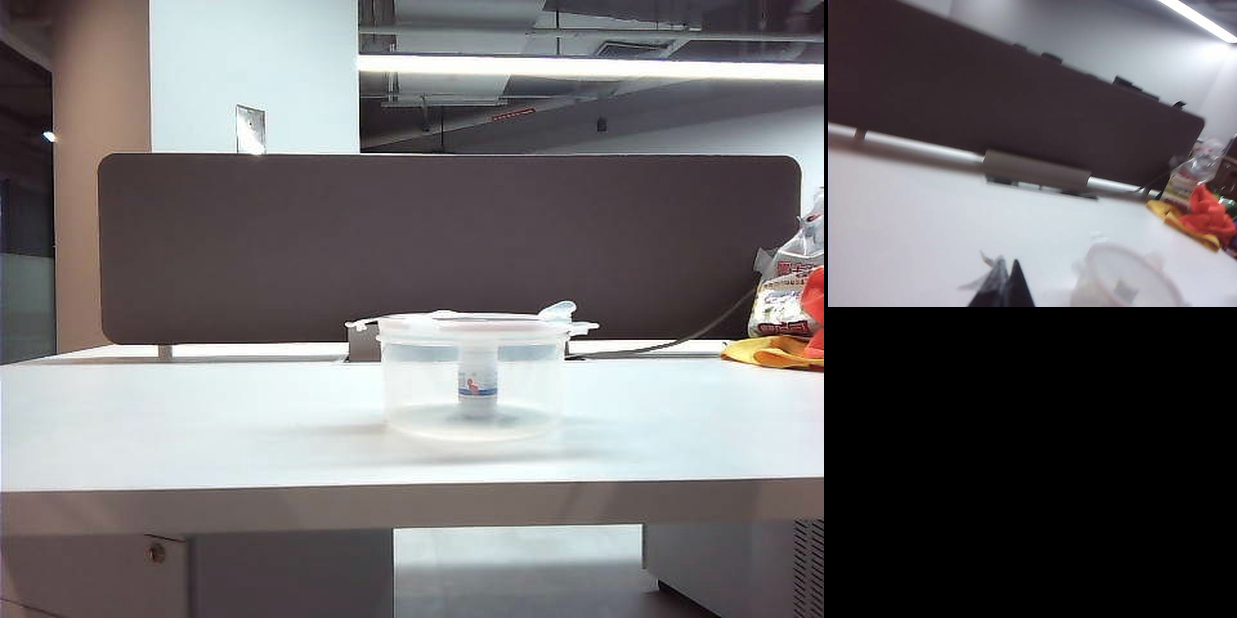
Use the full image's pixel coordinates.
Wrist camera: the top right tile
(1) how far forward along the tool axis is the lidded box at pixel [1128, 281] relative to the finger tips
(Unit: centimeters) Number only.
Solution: 24.7
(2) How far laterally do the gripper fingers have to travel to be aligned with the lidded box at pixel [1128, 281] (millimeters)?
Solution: right by 152
